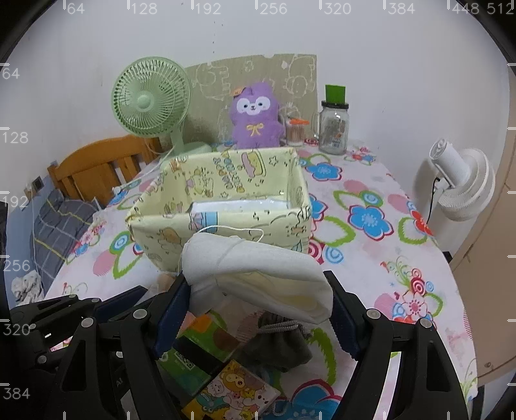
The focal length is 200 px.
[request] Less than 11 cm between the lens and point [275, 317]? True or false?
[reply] false
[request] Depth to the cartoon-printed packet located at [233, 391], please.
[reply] 11.7 cm
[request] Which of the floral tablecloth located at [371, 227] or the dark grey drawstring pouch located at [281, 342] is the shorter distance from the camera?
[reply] the dark grey drawstring pouch
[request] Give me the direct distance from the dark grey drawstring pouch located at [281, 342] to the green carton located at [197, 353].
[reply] 7.6 cm
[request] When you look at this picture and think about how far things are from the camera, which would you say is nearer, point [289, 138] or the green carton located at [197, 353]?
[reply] the green carton located at [197, 353]
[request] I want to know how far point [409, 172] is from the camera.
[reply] 59.6 cm
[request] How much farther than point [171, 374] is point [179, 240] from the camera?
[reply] 6.2 cm
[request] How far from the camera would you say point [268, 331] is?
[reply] 14.9 cm
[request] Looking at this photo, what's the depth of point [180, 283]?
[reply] 9.6 cm
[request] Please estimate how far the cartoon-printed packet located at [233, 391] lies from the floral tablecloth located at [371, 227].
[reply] 28.5 cm
